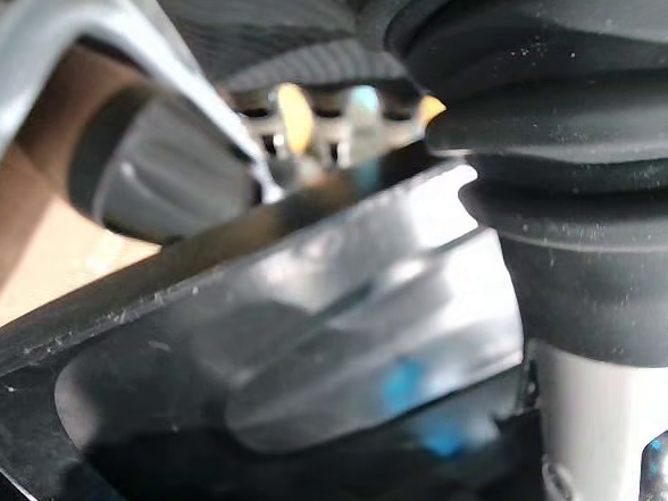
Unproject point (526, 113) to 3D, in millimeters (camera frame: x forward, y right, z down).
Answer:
(50, 29, -20)

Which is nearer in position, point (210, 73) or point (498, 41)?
point (498, 41)

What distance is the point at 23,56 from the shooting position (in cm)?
23.8

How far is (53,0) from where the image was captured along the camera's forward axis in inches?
9.51

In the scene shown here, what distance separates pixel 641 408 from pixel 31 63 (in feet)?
1.15

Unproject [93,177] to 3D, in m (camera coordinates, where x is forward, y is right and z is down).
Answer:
(0.286, -0.192, -0.058)

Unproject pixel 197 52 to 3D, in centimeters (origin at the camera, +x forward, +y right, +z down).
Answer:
(9.7, -3.7, -5.3)

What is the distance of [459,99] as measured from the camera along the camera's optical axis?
6.3 cm

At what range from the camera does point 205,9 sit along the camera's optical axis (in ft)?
0.26

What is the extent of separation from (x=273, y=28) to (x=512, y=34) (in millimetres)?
52

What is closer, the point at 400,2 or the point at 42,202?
the point at 400,2

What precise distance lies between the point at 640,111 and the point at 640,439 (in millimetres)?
57

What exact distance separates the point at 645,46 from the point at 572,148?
14mm

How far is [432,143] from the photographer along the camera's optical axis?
6.7 centimetres

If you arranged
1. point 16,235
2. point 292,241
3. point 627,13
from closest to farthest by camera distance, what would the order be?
point 627,13 → point 292,241 → point 16,235

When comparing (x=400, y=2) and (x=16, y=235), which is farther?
(x=16, y=235)

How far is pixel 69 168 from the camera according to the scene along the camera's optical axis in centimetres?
28.5

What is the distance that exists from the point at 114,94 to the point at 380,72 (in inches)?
10.62

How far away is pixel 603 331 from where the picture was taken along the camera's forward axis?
0.06 metres

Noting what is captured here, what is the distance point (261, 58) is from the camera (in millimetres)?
90

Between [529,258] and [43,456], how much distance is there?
15.5 centimetres

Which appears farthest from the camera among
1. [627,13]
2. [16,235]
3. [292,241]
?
[16,235]

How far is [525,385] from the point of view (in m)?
0.08
